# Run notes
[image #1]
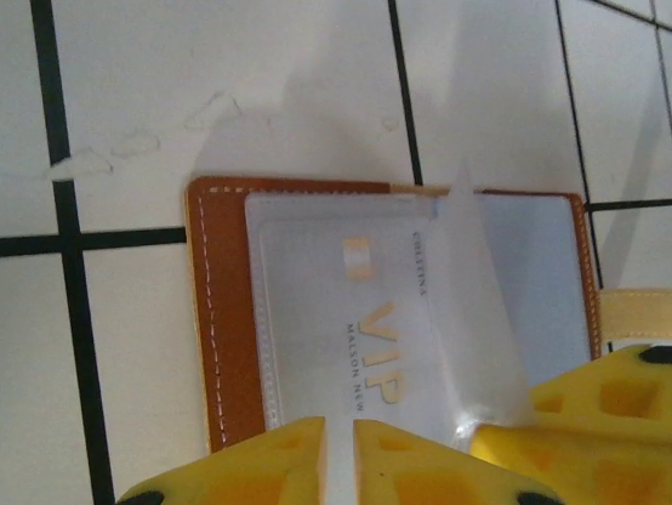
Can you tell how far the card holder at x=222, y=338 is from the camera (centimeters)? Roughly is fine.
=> about 11 cm
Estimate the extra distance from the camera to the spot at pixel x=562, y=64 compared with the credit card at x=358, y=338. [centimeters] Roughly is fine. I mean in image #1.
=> about 8 cm
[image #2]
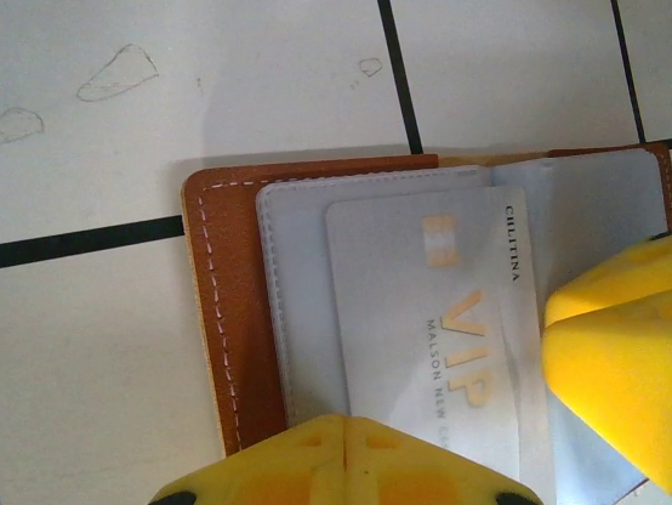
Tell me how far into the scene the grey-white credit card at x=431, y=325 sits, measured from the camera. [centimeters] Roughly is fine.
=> about 10 cm
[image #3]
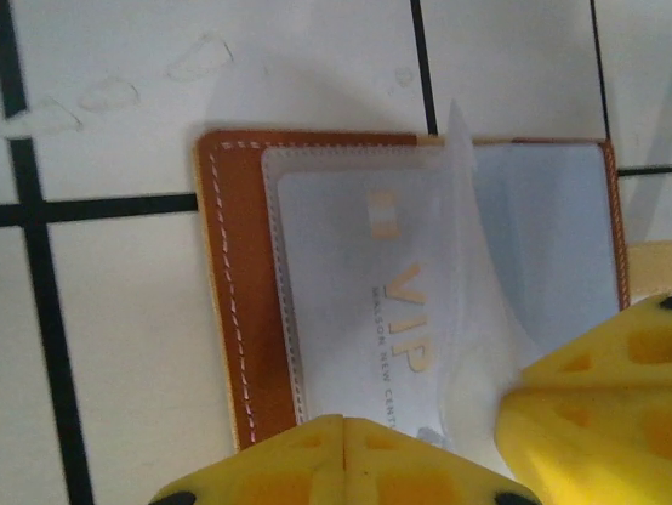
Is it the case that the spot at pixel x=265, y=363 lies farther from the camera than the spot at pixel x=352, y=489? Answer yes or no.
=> yes
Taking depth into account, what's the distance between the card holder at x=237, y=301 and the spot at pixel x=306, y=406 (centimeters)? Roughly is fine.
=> about 3 cm
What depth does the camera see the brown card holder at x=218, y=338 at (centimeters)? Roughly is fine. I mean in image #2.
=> about 9 cm
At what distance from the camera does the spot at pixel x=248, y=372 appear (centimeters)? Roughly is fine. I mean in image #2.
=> about 9 cm
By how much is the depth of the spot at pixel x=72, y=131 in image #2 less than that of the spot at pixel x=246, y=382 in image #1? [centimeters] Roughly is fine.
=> 3 cm
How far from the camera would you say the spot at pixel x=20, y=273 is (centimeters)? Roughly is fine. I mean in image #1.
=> about 9 cm
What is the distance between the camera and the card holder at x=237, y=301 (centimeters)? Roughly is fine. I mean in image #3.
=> about 10 cm
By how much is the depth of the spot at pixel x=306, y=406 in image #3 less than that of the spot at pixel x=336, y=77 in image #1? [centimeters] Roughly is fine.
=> 3 cm
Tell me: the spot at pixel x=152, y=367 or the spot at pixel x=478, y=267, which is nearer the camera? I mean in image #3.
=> the spot at pixel x=152, y=367
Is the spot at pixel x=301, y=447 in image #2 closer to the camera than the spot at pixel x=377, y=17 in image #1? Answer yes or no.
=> yes
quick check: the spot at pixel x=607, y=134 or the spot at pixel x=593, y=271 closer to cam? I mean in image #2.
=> the spot at pixel x=593, y=271
